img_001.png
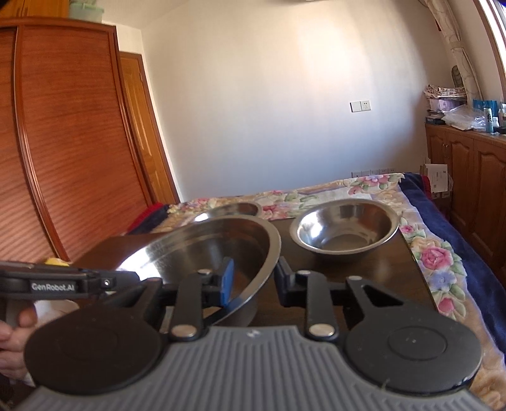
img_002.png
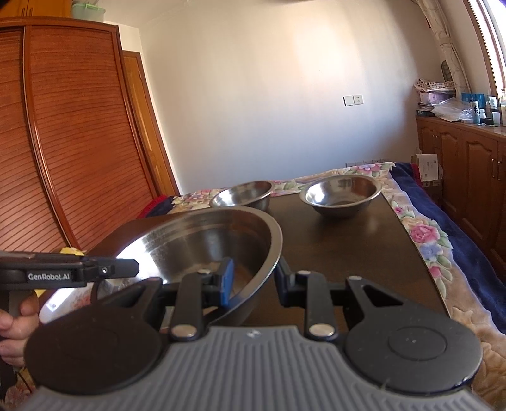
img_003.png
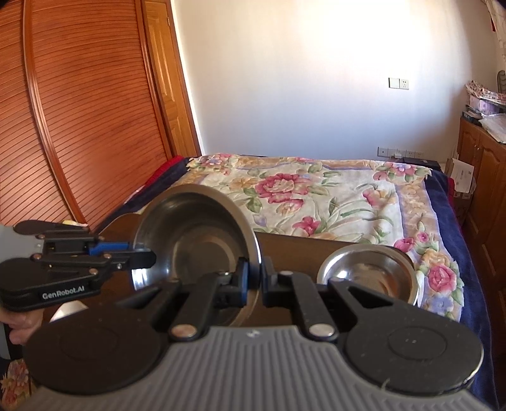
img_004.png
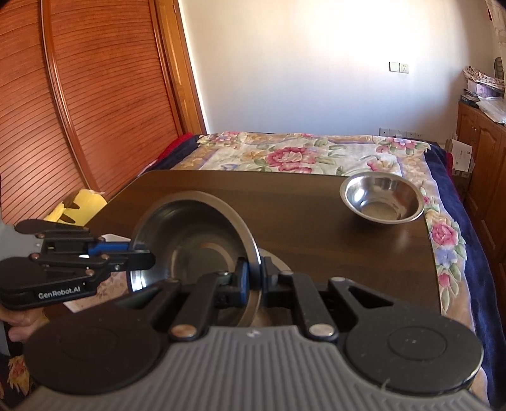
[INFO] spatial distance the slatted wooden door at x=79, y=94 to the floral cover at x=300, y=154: 112 cm
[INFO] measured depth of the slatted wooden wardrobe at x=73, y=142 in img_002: 86 cm
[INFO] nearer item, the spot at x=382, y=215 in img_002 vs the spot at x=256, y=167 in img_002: the spot at x=382, y=215 in img_002
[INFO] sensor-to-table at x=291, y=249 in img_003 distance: 38 cm
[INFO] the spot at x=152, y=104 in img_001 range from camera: 213 cm
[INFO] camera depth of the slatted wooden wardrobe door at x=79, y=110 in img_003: 75 cm
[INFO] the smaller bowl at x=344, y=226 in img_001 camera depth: 29 cm
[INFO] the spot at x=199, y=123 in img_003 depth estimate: 231 cm
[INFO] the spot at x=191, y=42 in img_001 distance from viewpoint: 183 cm
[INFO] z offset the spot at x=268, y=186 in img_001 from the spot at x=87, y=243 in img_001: 128 cm
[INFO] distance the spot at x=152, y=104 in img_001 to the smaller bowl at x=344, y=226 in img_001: 247 cm
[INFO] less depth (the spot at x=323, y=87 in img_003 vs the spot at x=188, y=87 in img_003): the spot at x=323, y=87 in img_003
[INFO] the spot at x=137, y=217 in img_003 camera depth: 54 cm
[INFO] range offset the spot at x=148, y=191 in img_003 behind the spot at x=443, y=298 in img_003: 68 cm
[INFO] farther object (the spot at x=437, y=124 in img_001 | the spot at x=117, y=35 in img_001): the spot at x=117, y=35 in img_001
